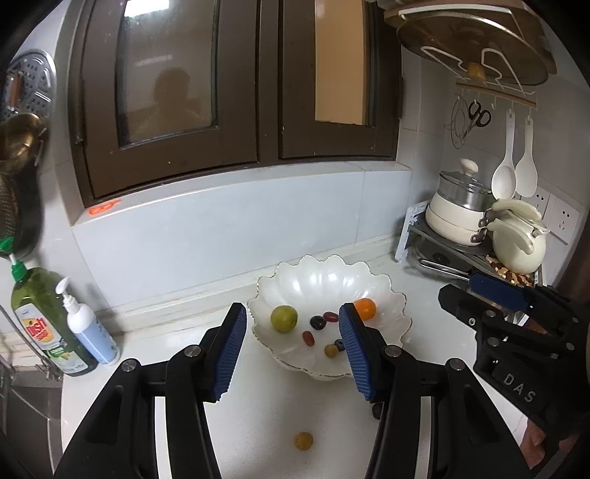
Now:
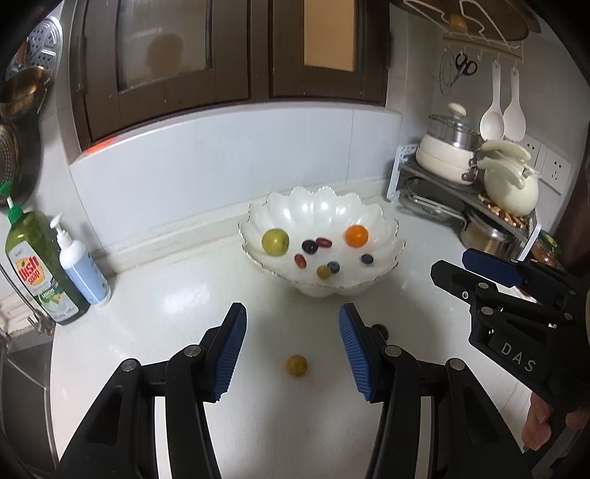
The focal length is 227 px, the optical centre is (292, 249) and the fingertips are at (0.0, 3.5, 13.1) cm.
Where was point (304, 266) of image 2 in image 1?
[311, 344]
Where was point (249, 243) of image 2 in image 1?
[258, 322]
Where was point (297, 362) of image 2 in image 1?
[304, 440]
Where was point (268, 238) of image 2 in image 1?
[277, 316]
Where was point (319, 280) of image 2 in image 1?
[326, 359]
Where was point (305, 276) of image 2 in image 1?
[313, 355]
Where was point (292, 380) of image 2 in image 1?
[299, 452]
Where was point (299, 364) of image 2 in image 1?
[306, 442]
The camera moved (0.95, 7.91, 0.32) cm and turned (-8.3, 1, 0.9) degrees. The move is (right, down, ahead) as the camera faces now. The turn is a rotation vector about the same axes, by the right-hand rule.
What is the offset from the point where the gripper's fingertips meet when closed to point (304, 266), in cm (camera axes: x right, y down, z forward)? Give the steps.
Match in image 1: (311, 344)
Lens distortion: too large to triangulate
Depth ≈ 38.4 cm
Right of the camera = (x - centre x) × depth / focal length = (304 - 292) × 38.4 / 227 = 2.0 cm
Down from the camera = (y - centre y) × depth / focal length = (266 - 249) × 38.4 / 227 = 2.9 cm
From the fingertips = (right, down, depth) - fingertips = (2.0, 2.9, 38.4) - (0.0, 3.5, 13.1) = (2.0, -0.6, 25.3) cm
Between the fingers? no
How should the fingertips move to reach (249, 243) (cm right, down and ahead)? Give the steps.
Match in image 1: (258, 322)
Lens distortion: too large to triangulate
Depth ≈ 37.1 cm
Right of the camera ≈ -7.2 cm
Down from the camera ≈ -1.2 cm
From the fingertips = (right, down, depth) - fingertips = (-7.2, -1.2, 37.1) - (0.0, 3.5, 13.1) = (-7.2, -4.7, 24.0) cm
Between the fingers? no
